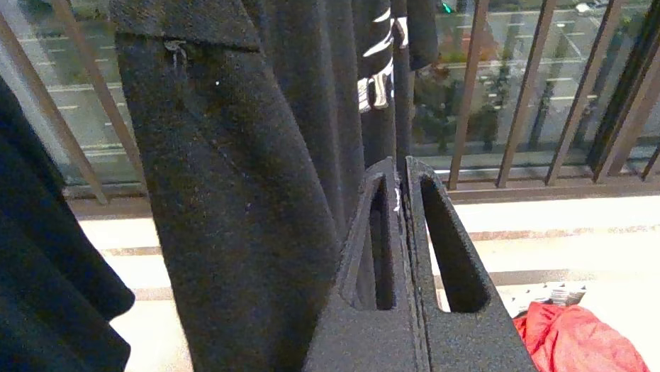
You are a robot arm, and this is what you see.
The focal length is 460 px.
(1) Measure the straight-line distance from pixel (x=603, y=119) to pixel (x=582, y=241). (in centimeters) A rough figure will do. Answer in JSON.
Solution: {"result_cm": 36}
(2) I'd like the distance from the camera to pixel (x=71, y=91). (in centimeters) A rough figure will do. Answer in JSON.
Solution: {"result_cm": 110}
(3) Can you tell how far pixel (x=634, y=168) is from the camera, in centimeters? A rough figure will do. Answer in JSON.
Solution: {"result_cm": 117}
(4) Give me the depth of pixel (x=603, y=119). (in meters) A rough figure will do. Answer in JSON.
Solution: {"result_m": 1.11}
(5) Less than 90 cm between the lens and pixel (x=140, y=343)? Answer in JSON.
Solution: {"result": false}
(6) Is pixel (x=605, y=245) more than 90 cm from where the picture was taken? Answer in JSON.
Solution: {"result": true}
